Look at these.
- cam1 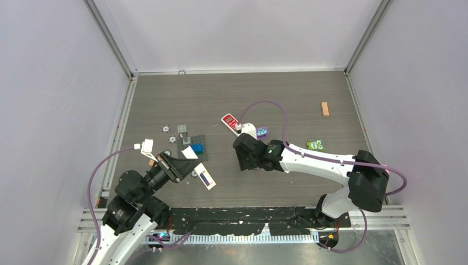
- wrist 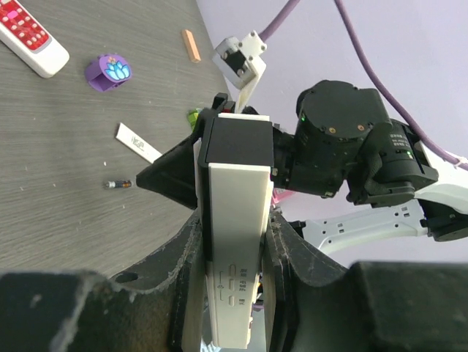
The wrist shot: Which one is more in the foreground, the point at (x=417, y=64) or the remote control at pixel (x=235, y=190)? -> remote control at pixel (x=235, y=190)
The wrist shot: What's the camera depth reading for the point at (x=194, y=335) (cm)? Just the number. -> 8.8
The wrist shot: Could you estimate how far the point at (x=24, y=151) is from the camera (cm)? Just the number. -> 33.8
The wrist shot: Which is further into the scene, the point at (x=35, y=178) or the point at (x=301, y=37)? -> point at (x=301, y=37)
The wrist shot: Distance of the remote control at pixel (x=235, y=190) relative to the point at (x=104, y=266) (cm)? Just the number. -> 32.8
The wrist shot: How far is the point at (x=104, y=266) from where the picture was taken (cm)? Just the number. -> 37.4
